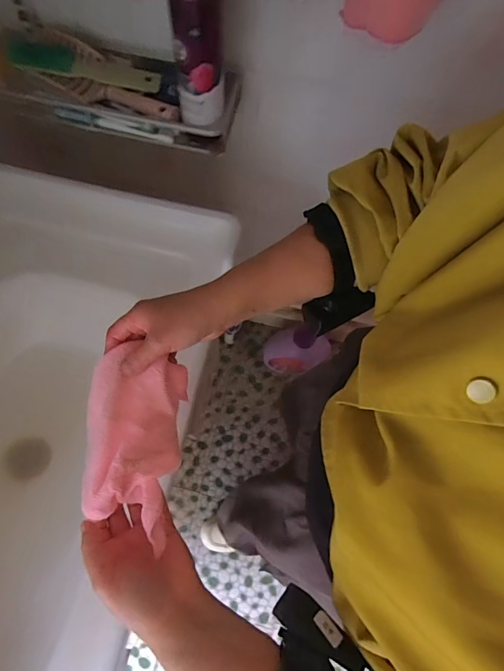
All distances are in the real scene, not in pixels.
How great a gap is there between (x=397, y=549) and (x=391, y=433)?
0.200ft

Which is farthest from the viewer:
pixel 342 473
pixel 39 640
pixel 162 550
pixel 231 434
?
pixel 231 434

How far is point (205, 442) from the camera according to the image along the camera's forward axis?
1257 mm

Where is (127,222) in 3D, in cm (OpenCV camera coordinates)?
(-19.1, -17.1, 58.7)

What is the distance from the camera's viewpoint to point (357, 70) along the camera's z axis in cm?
52.2

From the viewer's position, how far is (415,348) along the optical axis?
9.22 inches

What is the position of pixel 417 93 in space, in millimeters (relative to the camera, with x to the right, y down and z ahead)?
(227, -334, 565)

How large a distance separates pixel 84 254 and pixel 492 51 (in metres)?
0.611

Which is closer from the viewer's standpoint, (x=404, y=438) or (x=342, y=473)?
(x=404, y=438)

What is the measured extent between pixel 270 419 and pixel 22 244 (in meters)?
0.952

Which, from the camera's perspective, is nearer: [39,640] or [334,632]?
[334,632]

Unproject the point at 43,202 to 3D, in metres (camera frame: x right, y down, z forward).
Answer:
(-0.317, -0.199, 0.574)

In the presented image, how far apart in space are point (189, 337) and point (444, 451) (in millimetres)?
209

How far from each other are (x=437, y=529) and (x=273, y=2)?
0.538 m

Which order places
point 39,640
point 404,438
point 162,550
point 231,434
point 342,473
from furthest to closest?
point 231,434 → point 39,640 → point 162,550 → point 342,473 → point 404,438

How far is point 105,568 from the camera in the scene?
279 millimetres

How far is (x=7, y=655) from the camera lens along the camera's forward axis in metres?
0.470

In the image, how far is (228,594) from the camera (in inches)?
44.01

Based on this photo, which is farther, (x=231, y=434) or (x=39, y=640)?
(x=231, y=434)

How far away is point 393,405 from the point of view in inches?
8.79

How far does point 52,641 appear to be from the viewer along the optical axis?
1.657ft

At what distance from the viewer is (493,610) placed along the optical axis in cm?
16.9

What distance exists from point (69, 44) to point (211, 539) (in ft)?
3.895
